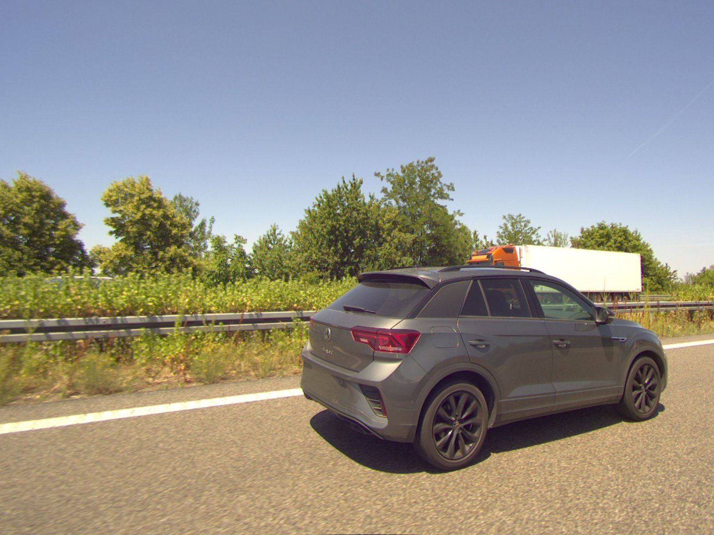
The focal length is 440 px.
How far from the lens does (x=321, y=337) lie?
2925 mm

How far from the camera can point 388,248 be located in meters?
37.6

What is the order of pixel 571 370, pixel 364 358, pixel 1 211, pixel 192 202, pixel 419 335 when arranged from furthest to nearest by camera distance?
pixel 192 202 > pixel 1 211 > pixel 571 370 > pixel 419 335 > pixel 364 358

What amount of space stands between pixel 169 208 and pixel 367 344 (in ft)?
104

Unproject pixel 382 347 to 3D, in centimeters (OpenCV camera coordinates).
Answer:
(18, 54, 307)

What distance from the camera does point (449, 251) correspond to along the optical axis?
3930 centimetres

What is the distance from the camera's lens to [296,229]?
127ft

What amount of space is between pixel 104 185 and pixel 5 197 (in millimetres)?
5144

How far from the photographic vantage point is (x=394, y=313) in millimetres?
3101

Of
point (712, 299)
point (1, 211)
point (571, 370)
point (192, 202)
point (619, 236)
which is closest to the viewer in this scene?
point (571, 370)

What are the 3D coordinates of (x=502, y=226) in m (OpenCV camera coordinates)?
(15.73, -4.22, 46.92)

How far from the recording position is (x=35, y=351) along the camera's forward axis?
5.63m

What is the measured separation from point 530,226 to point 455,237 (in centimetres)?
1082

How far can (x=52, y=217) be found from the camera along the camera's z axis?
1107 inches

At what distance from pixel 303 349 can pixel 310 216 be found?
36027 millimetres

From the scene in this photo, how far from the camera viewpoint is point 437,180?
42629mm

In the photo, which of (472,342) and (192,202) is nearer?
(472,342)

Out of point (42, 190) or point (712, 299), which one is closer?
point (712, 299)

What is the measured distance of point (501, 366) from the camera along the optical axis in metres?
3.56

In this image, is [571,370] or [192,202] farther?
[192,202]

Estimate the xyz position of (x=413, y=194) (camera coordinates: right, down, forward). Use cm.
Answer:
(510, -634, 3958)

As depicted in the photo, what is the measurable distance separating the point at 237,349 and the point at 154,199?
3021 centimetres

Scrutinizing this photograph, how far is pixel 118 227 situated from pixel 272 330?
3089cm
